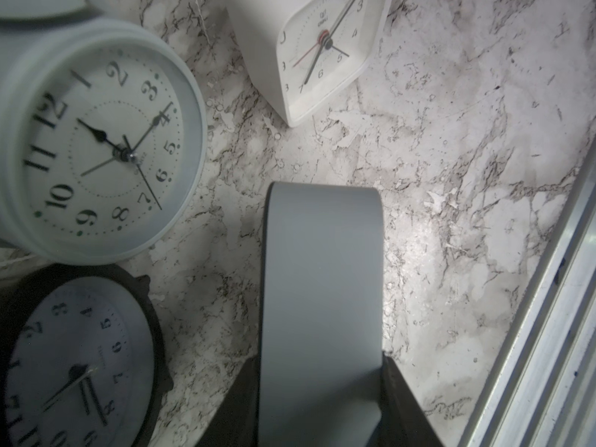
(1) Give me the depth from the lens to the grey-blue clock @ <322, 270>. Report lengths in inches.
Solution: 3.1
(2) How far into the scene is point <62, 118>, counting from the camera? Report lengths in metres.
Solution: 0.093
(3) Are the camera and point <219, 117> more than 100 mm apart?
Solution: yep
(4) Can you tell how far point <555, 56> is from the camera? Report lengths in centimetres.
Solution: 20.1
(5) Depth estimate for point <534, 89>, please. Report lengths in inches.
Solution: 7.8
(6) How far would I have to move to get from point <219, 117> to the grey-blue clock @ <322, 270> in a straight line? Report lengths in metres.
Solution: 0.152
